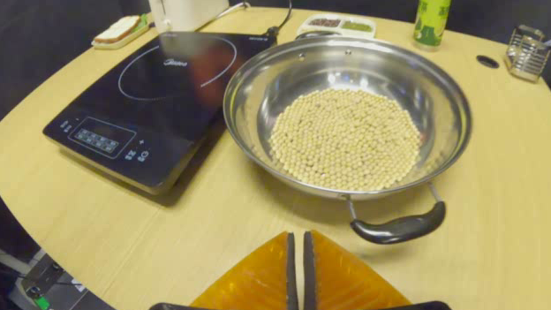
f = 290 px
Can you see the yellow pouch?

No.

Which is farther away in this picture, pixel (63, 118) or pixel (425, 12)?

Pixel (425, 12).

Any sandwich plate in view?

Yes.

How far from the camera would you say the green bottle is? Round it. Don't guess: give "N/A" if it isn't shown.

40 cm.

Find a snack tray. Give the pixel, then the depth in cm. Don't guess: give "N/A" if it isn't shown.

(337, 26), 56 cm

